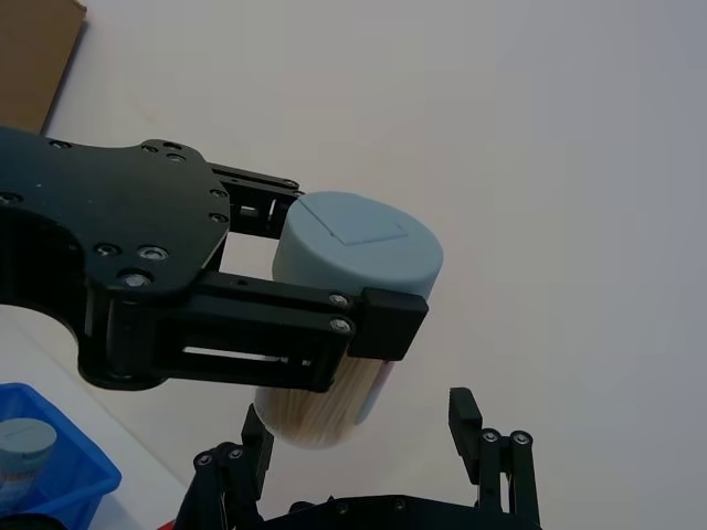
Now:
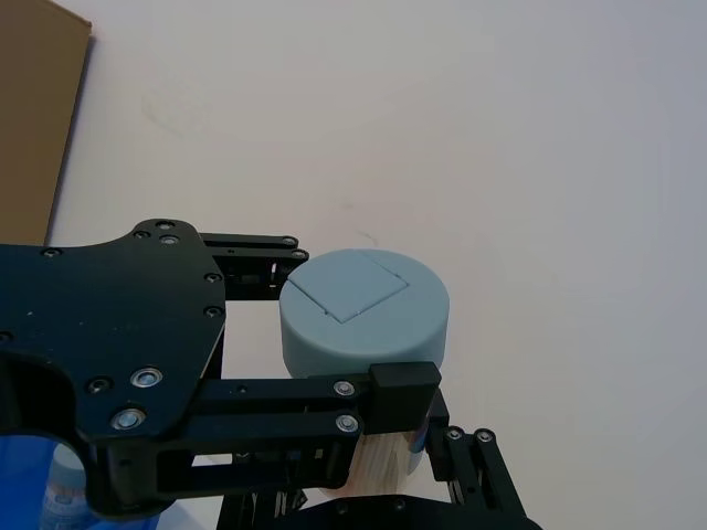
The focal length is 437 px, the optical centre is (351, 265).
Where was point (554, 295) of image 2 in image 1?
[517, 315]
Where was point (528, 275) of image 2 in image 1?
[495, 294]
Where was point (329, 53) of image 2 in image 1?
[325, 64]
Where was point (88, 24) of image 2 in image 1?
[83, 9]
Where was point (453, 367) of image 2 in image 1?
[415, 378]
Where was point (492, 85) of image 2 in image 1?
[476, 111]
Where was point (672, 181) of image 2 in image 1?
[632, 217]
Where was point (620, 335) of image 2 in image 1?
[576, 358]
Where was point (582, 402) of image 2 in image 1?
[536, 421]
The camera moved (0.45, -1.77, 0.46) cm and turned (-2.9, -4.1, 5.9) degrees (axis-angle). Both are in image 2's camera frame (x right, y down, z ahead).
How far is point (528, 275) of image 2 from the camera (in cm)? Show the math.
Same point in image 1: (495, 294)
Lens distortion: small
With the camera's turn undone = (495, 294) rotated by (2.9, 4.1, -5.9) degrees = (531, 255)
Shift in y = 255 - 275 = -20 px
Pixels from centre = 255 - 265 = -10 px
Depth = (focal length · move down - pixels from centre · move ahead) / shift = (437 · (-1.77) - (-10) · 0.46) / (-20) = (-773.49 - (-4.6)) / (-20) = -768.89 / (-20) = 38.4 cm
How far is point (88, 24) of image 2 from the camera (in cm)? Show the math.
Same point in image 1: (83, 9)
Lens distortion: small
With the camera's turn undone = (83, 9) rotated by (2.9, 4.1, -5.9) degrees = (92, 18)
Shift in y = 18 - 24 = -6 px, too small to triangulate
Depth ≈ 70.8 cm
